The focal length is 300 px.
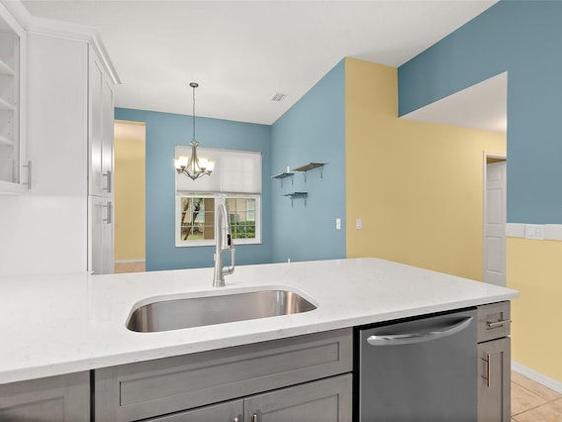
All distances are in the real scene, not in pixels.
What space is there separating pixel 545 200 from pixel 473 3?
1587 millimetres

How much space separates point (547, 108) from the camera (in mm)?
2005

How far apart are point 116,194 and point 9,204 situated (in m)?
5.50

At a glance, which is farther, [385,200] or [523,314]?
[385,200]

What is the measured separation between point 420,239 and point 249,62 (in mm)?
2688

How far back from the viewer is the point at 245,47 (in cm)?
285

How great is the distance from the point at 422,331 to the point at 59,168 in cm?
203

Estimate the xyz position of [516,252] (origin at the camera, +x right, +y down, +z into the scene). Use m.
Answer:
(1.78, 0.31, 2.22)

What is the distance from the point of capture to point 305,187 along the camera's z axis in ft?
13.1

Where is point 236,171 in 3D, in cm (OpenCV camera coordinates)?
(-76, -68, 514)

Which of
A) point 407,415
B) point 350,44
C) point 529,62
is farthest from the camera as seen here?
point 350,44

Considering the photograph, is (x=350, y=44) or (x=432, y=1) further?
(x=350, y=44)

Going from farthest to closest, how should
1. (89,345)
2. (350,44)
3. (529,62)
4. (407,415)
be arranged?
(350,44), (529,62), (407,415), (89,345)

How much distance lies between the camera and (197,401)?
806 millimetres

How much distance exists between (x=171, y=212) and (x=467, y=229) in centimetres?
420

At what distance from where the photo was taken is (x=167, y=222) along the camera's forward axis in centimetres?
475

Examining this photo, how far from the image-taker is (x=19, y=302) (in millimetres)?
1129

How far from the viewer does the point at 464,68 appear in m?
2.58

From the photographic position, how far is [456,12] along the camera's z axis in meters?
2.38

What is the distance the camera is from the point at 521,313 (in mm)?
2235

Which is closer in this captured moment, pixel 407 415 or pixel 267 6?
pixel 407 415

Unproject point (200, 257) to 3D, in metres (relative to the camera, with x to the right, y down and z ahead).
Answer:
(-1.34, 0.77, 4.94)

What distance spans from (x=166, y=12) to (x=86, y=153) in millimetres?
1387
